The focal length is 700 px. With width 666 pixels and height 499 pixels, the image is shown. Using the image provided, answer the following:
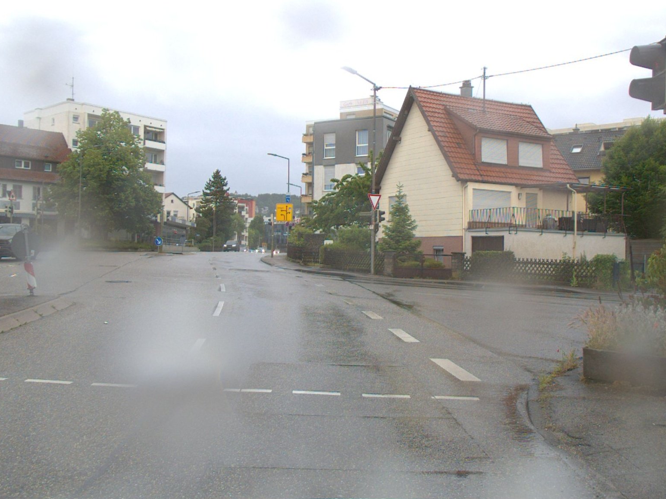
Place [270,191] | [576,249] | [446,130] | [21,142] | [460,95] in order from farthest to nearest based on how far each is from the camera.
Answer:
[21,142] > [270,191] > [460,95] > [446,130] > [576,249]

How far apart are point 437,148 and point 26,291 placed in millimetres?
23964

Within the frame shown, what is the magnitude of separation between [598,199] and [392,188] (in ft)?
42.2

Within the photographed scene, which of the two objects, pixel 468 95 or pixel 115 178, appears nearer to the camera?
pixel 468 95

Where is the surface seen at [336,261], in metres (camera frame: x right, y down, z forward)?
(0.19, 0.56, 34.62)

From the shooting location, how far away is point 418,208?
3585cm

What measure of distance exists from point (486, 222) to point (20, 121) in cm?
6450

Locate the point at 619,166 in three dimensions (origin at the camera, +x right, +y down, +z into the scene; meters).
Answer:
(16.61, -4.57, 40.31)

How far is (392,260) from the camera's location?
31072mm

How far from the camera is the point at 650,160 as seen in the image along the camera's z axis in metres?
39.3

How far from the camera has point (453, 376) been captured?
815cm

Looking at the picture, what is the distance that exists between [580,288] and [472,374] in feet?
57.0

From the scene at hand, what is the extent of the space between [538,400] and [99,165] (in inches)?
2659

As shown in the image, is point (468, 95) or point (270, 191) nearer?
point (468, 95)

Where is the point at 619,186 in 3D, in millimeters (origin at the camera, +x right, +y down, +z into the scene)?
(16469, -3470, 39952)

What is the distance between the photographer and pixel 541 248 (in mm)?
30755

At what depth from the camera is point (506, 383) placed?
784cm

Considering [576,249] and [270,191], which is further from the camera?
[270,191]

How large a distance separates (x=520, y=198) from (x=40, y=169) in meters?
59.7

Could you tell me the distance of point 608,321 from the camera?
25.2ft

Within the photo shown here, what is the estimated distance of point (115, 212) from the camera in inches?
2949

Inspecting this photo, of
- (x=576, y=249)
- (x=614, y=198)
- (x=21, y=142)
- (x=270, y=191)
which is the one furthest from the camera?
(x=21, y=142)

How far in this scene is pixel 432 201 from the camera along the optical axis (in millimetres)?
34850
